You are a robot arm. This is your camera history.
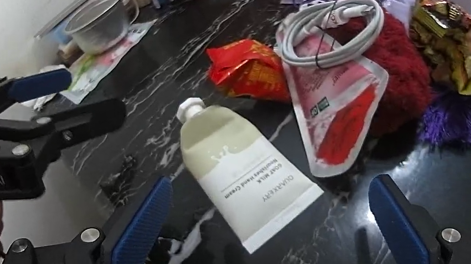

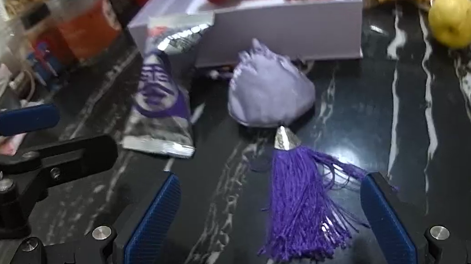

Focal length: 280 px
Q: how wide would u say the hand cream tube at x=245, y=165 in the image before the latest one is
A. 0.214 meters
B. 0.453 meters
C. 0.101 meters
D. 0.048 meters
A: D
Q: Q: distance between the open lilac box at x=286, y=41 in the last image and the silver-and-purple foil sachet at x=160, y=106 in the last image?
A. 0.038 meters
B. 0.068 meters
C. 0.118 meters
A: C
